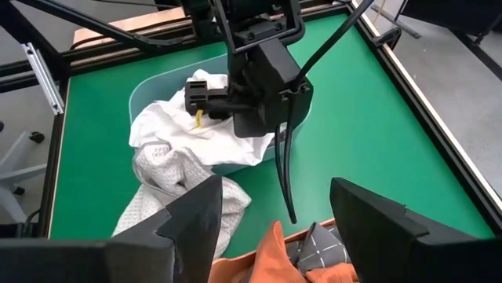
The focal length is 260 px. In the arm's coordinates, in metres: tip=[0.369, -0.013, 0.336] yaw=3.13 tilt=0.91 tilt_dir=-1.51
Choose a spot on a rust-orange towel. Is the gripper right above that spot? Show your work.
Rust-orange towel: pixel (263, 255)
Spot straight below the gripper: (280, 258)
Offset right in the image ≈ -0.020 m
Offset up in the image ≈ 0.003 m
Image right, in the arm's axes = (cos(yaw), sin(yaw)) = (cos(3.13), sin(3.13)) = (-1.000, 0.012)
Image up, in the arm's axes = (-sin(yaw), cos(yaw)) = (-0.012, -1.000)
Move = offset right × image right + offset up × image up = -0.020 × (-1.000, 0.012) + 0.003 × (-0.012, -1.000) = (0.020, -0.003) m
Goal = tip + move = (0.369, -0.013) + (0.020, -0.003) = (0.389, -0.016) m
Distance to move = √(0.020² + (-0.003)²) = 0.02022 m
Lined up (within 0.02 m)? 0.02022 ≥ 0.02, so no
